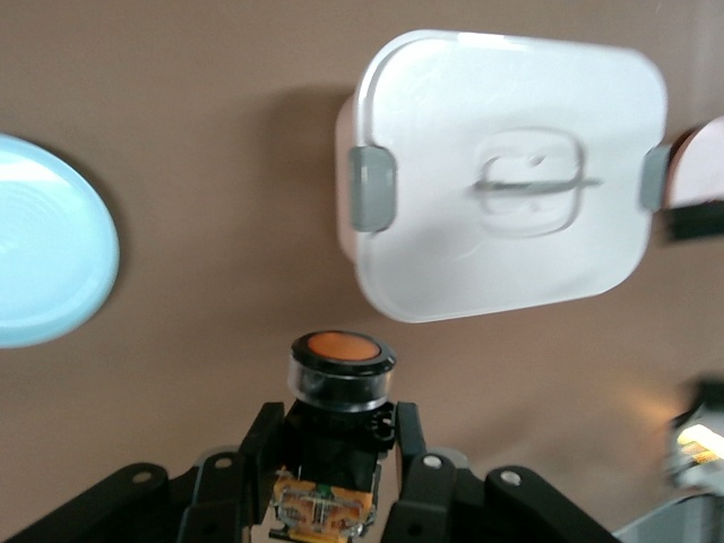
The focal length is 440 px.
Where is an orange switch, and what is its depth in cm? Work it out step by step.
Pixel: (339, 369)
Edge pixels: (290, 364), (390, 379)
Apparent span = √((390 − 290)² + (379 − 364)²) = 101 px
Actual span ≈ 3.3 cm
Distance from the camera = focal length × actual span ÷ apparent span = 440 × 3.3 ÷ 101 = 14.4 cm
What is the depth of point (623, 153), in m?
0.425
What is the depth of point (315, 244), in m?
0.497
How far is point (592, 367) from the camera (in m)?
0.715
